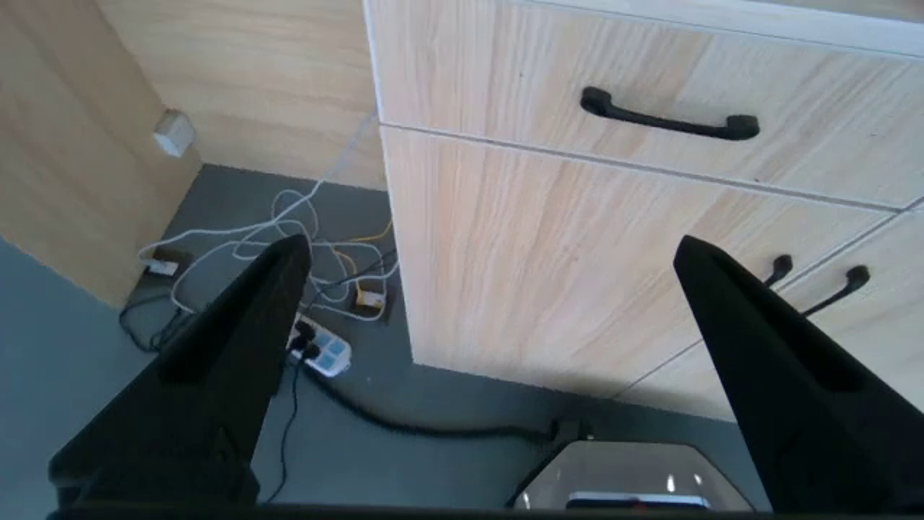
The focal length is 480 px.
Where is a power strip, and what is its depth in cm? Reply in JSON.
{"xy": [321, 347], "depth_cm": 101.8}
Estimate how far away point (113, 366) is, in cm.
98.9
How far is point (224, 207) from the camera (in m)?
1.17
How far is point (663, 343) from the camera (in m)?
0.71
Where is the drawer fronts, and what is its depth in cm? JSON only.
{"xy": [579, 247], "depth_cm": 52.1}
